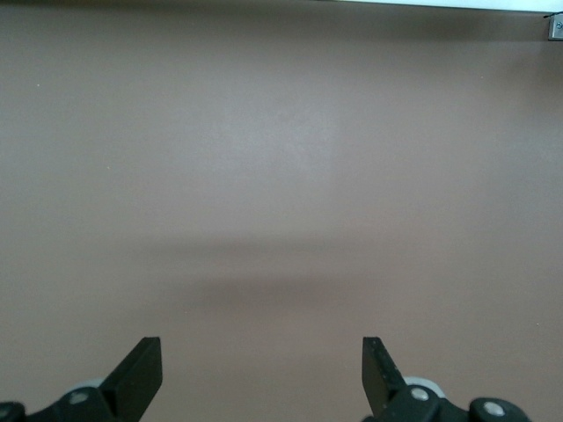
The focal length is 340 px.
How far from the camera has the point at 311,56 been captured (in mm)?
581

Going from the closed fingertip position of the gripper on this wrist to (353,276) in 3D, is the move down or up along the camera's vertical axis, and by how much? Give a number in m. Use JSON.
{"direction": "down", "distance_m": 0.050}

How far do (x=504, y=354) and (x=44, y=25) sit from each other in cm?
100.6

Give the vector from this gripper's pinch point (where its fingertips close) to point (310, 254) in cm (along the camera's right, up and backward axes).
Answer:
(5.7, -0.9, -44.9)

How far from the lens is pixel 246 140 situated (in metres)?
0.588

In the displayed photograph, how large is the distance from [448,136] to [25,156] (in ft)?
2.398

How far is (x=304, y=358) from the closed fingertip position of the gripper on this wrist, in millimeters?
510

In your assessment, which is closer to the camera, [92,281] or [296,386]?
[92,281]

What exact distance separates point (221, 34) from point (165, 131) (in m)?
0.187

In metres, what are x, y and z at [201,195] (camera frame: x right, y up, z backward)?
(-0.145, 0.033, -0.592)

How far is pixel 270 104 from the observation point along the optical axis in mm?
584

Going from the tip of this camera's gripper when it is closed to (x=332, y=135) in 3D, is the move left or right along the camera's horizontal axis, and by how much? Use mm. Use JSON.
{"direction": "right", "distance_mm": 94}

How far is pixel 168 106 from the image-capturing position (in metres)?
0.574

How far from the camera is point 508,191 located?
62.6cm

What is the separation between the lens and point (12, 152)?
56.6 centimetres

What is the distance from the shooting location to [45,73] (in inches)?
21.89

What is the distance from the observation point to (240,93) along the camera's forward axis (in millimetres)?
579

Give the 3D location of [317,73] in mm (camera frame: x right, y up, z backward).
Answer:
(56, 243, -584)

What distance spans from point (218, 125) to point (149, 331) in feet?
1.267

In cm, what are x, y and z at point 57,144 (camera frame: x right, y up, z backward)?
(-38.2, 11.8, -56.9)

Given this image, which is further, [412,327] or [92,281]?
[412,327]

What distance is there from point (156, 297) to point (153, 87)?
363 millimetres

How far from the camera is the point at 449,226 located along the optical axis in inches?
24.62

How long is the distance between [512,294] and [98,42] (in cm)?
86.7

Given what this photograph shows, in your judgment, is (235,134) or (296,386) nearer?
(235,134)
